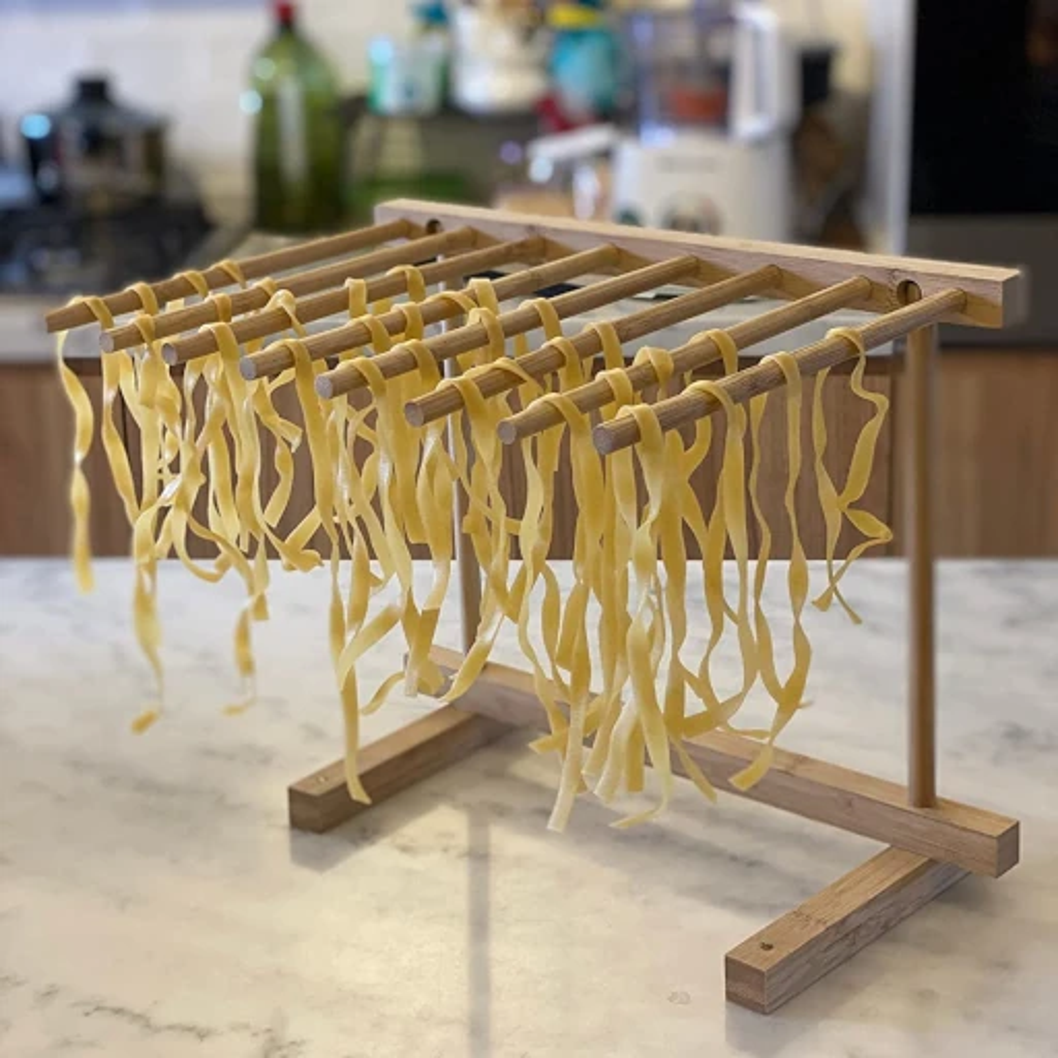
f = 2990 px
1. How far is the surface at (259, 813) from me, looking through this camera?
~157 centimeters.
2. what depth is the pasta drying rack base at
~155 centimeters.
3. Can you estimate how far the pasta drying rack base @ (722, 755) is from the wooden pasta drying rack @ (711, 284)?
~25 centimeters.
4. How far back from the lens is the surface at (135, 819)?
~156 centimeters.
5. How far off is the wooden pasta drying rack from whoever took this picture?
~148 centimeters.
